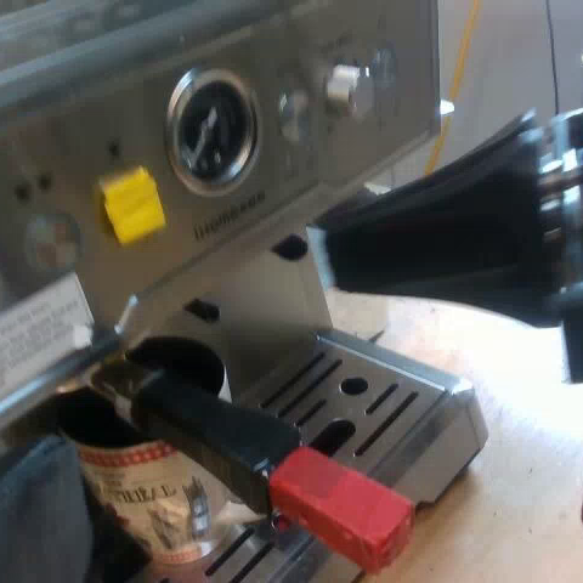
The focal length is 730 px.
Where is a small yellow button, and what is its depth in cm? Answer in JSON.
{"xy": [132, 203], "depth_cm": 24.6}
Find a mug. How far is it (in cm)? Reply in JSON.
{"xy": [168, 501], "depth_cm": 34.2}
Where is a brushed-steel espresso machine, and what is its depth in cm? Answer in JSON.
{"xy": [126, 163], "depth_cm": 24.3}
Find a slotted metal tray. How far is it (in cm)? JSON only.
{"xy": [394, 418], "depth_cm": 45.4}
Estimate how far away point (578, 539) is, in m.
0.431
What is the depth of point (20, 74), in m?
0.211
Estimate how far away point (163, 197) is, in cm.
25.9
